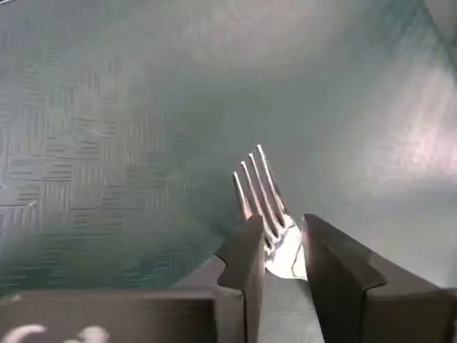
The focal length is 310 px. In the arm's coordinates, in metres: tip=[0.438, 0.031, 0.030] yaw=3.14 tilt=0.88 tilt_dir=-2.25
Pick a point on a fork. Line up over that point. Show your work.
Fork: at (284, 251)
Where the gripper would land: (240, 235)
Gap right in the image ≈ 0.021 m
Gap up in the image ≈ -0.006 m
Image right, in the arm's axes = (cos(yaw), sin(yaw)) = (cos(3.14), sin(3.14)) = (-1.000, 0.002)
Image up, in the arm's axes = (-sin(yaw), cos(yaw)) = (-0.002, -1.000)
Move = gap right × image right + gap up × image up = 0.021 × (-1.000, 0.002) + (-0.006) × (-0.002, -1.000) = (-0.021, 0.006) m
Goal = tip + move = (0.438, 0.031) + (-0.021, 0.006) = (0.417, 0.037) m
Distance to move = √((-0.021)² + 0.006²) = 0.022 m
Already lined up (within 0.02 m)? 0.022 ≥ 0.02, so no
